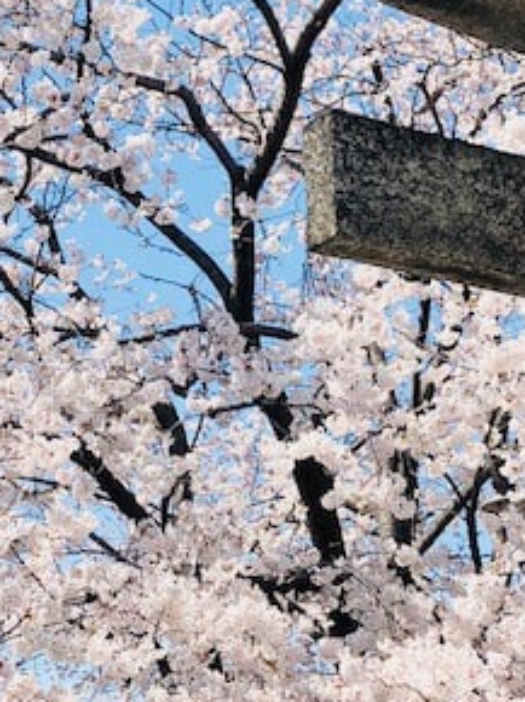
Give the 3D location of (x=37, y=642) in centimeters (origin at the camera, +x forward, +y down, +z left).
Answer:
(943, 178, 138)

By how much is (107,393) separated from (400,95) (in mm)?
3681

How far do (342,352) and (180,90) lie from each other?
193 cm

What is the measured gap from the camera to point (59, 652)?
31.3ft

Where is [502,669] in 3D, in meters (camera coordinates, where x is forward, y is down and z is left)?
(9.88, 2.00, -1.50)

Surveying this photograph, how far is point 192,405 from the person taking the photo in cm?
975

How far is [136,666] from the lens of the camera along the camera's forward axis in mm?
9319

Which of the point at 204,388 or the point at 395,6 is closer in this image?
the point at 395,6

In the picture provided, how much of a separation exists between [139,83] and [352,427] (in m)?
2.53

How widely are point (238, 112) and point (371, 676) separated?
4.40m

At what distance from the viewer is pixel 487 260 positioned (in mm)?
3468

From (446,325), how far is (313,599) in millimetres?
2174

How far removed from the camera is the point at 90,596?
10096 millimetres

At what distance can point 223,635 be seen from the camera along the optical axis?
367 inches

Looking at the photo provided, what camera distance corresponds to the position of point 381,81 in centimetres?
1199

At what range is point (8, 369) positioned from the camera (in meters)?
9.75

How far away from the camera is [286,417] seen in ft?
34.1

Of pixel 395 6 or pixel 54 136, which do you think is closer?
pixel 395 6

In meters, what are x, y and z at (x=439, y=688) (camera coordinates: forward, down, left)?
(9.46, 2.04, -1.06)

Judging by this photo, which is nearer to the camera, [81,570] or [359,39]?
[81,570]

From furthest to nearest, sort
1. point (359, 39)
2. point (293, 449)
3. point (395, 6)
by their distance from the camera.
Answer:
point (359, 39)
point (293, 449)
point (395, 6)

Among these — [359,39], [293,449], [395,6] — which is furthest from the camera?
[359,39]

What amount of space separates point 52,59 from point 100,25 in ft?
1.22
